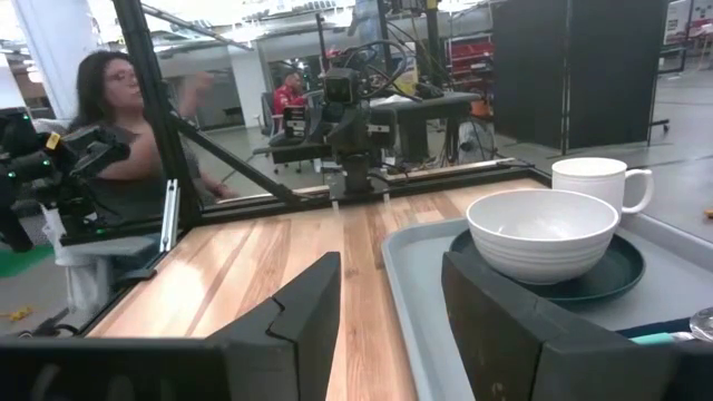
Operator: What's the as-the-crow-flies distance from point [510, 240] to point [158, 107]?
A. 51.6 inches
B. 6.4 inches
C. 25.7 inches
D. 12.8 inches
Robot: C
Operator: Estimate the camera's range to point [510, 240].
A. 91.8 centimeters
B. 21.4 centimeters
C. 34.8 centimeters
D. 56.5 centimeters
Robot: C
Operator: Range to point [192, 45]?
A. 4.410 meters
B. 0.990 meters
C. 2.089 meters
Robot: A
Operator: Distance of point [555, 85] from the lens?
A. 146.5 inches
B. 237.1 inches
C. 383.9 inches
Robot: A
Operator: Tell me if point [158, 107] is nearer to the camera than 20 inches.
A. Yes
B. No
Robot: B
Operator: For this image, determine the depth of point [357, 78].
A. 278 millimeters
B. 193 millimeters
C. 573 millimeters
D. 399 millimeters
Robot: C
